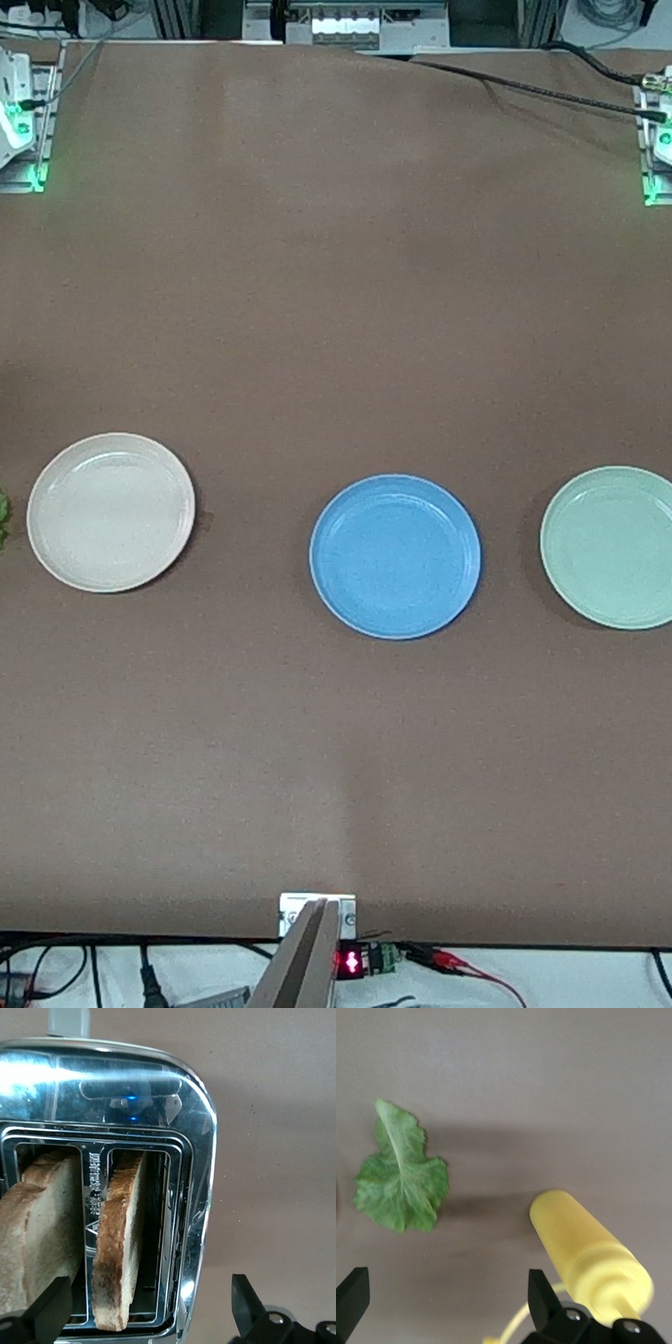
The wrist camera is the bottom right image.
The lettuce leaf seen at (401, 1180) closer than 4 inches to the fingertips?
No.

